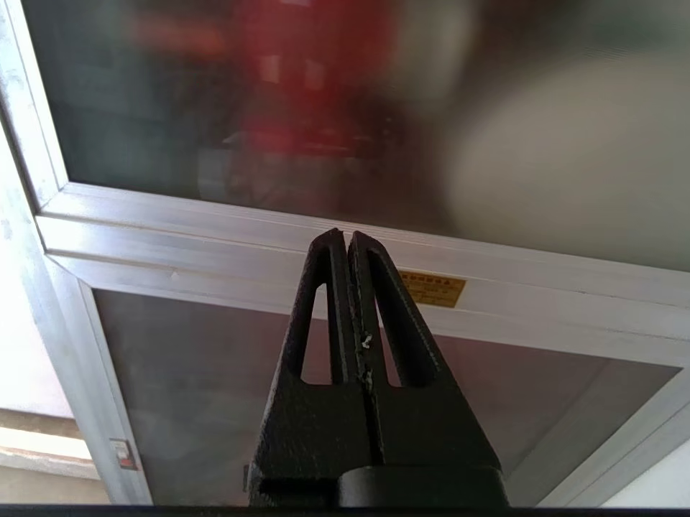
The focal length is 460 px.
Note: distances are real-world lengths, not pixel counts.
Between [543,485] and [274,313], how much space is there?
444 mm

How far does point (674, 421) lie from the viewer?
1.636 feet

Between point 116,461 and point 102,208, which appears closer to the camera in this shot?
point 102,208

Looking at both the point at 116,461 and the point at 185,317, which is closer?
the point at 185,317

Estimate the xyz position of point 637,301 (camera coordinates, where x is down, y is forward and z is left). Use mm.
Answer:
(35, 396, -235)

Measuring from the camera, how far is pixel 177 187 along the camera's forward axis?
1.125ft

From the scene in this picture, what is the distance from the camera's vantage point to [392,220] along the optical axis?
13.93 inches

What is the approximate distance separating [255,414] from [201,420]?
7.2 cm

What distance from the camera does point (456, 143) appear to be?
0.315 meters

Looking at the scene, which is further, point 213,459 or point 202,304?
point 213,459

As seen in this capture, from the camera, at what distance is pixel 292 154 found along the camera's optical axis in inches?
12.69

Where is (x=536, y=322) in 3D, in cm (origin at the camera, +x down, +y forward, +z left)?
(5.4, 40.9, -16.0)

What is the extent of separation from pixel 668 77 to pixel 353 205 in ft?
0.680

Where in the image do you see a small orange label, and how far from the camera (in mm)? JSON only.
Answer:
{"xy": [435, 288], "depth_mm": 386}

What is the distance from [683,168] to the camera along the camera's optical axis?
0.335 metres

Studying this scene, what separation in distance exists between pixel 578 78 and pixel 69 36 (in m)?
0.311

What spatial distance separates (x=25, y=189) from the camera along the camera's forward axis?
0.344 m

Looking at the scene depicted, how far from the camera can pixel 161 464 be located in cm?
63.0
